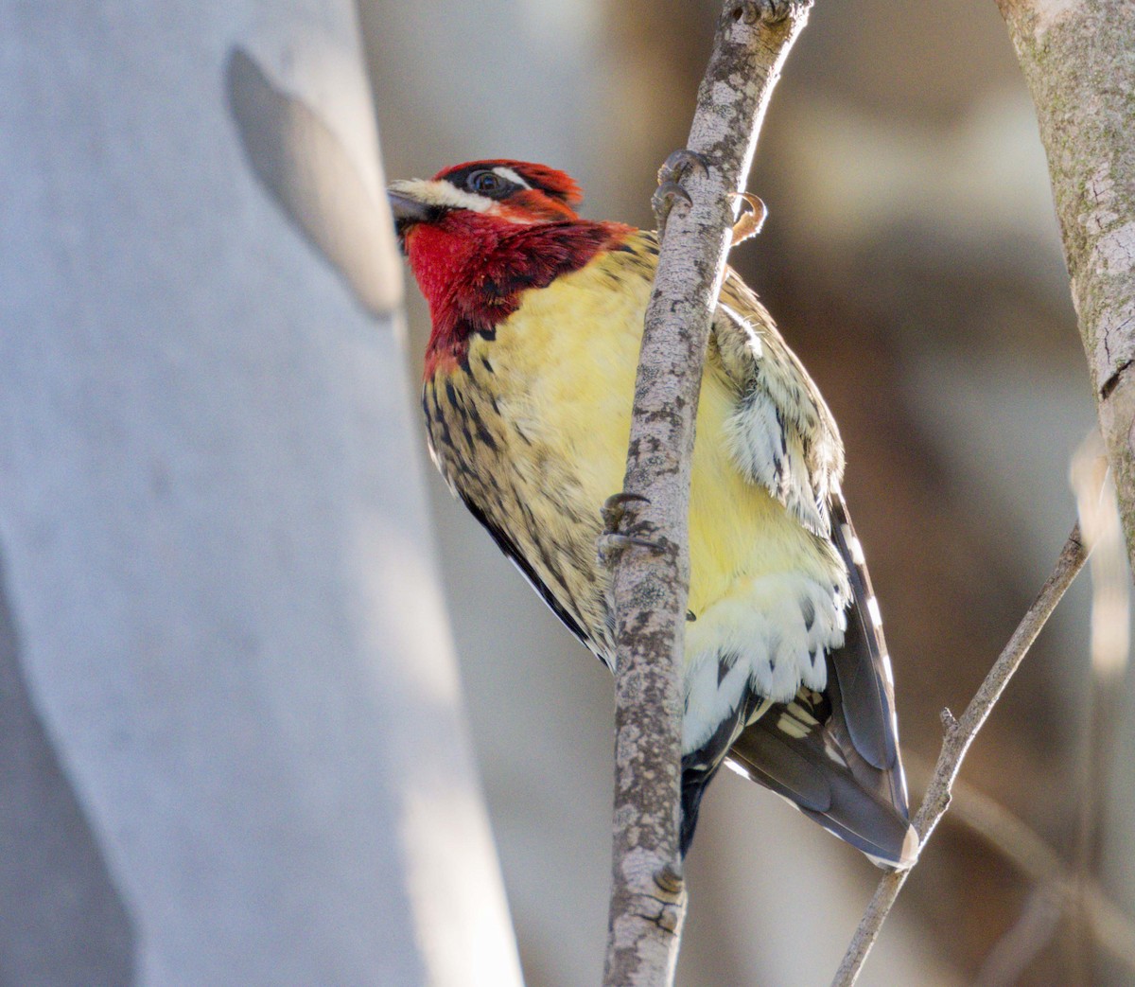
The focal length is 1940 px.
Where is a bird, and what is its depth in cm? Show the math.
Position in the image: (744, 488)
Edges: (438, 176), (915, 852)
Size in pixels = √((915 − 438)² + (852 − 176)²) = 827 px
Physical size ≈ 20.4 cm
Depth = focal length × physical size / size in pixels = 1940 × 20.4 / 827 = 47.9 cm
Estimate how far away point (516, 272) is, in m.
0.478
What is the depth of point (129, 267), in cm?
34.6
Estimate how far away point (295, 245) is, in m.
0.365
